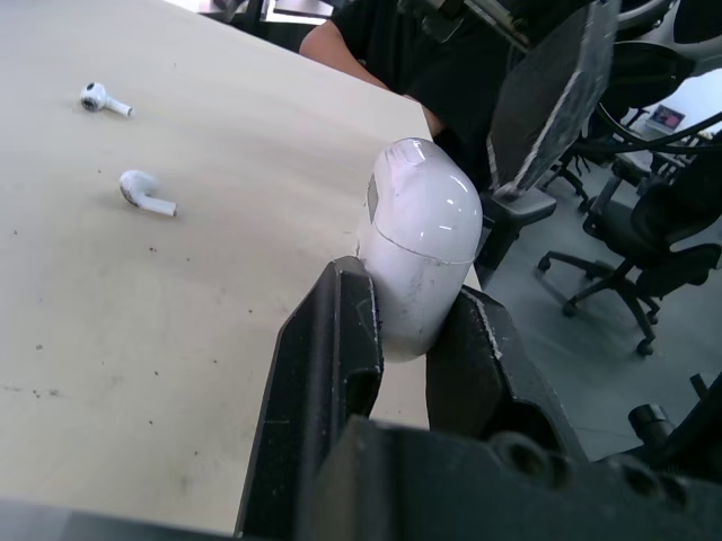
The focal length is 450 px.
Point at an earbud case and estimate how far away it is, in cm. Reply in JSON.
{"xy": [416, 282], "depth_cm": 7.5}
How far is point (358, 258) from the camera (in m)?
0.085
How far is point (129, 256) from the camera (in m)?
0.193
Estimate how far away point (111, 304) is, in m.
0.169
